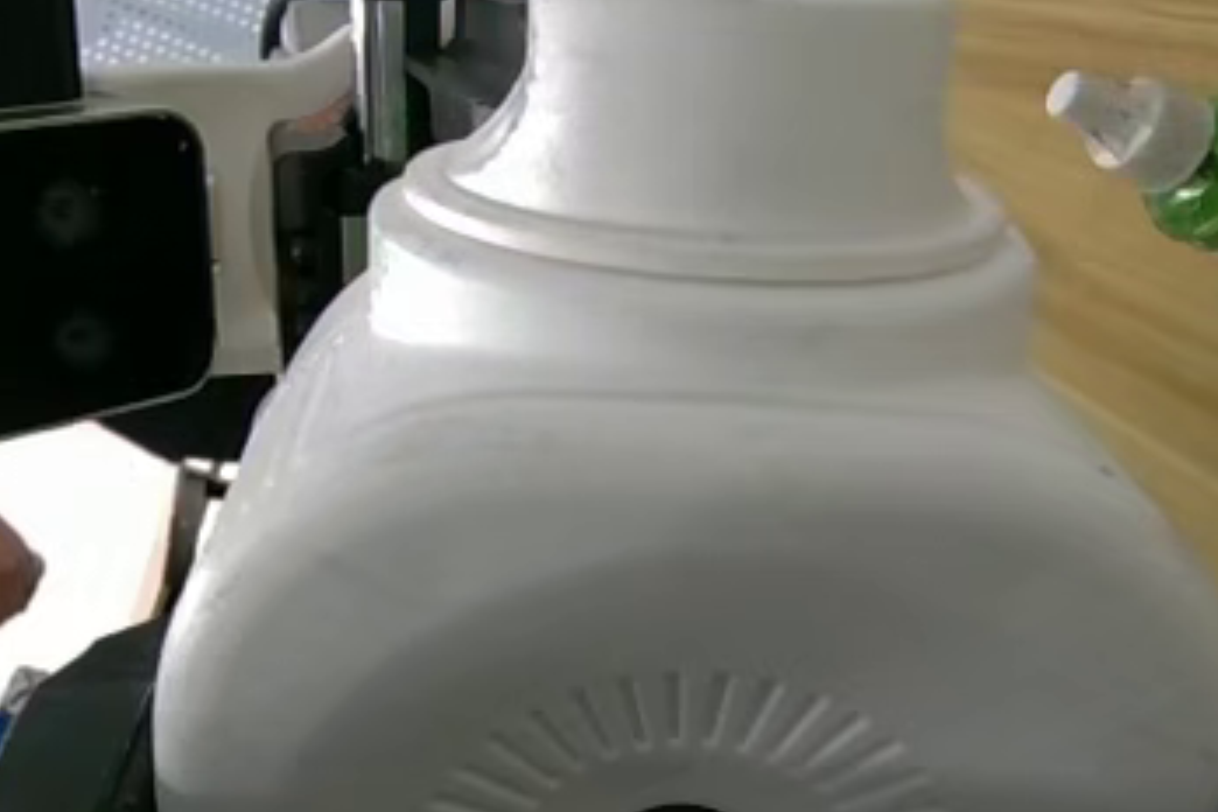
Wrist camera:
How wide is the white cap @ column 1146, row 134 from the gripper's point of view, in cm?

2.7

